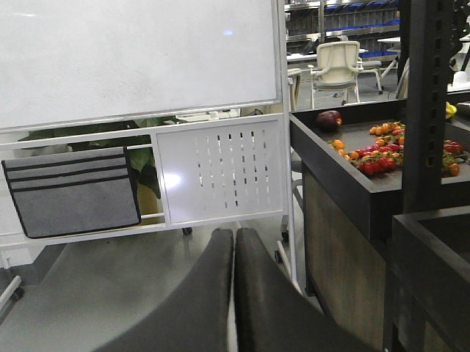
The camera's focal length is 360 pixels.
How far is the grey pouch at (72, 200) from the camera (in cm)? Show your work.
Physical span ≈ 29.6 cm
Edge pixels: (66, 153), (77, 233)
Apparent span = √((77 − 66)² + (233 − 153)²) = 81 px
Depth = focal length × physical span ÷ apparent span = 360 × 29.6 ÷ 81 = 131.6 cm
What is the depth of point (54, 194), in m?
1.250
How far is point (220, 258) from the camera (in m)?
0.095
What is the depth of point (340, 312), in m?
1.123
